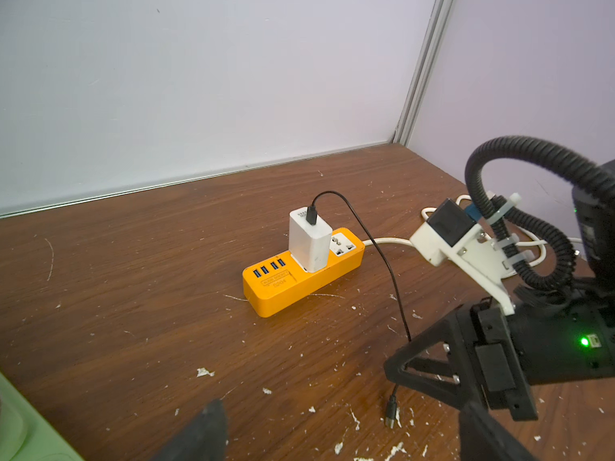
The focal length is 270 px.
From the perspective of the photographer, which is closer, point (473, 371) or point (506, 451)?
point (506, 451)

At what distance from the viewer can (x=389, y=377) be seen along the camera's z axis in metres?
0.217

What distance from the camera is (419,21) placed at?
569 mm

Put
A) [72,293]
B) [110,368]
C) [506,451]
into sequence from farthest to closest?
[72,293]
[110,368]
[506,451]

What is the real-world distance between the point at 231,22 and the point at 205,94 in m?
0.098

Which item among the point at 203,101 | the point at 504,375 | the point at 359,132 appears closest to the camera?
the point at 504,375

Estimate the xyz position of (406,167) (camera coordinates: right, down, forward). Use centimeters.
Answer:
(23.3, -13.5, 61.7)

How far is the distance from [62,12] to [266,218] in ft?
0.962

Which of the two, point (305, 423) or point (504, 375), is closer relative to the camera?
point (504, 375)

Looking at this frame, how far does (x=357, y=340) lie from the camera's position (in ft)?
0.948

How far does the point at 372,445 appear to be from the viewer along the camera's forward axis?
8.51 inches

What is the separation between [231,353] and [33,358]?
6.42 inches

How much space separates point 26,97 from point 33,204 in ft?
0.410

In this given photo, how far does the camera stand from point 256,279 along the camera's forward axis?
300mm

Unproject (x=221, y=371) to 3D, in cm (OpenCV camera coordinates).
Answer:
(-7.8, 12.5, 25.6)

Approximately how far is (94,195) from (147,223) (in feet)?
0.326

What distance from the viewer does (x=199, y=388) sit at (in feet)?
0.801

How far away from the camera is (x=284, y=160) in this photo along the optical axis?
0.571 metres

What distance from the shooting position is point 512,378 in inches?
5.58

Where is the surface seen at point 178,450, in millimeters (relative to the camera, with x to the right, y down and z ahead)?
(-33, 53, 71)

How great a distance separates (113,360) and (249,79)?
0.406m

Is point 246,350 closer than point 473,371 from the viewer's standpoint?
No

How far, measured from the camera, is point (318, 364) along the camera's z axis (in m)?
0.266
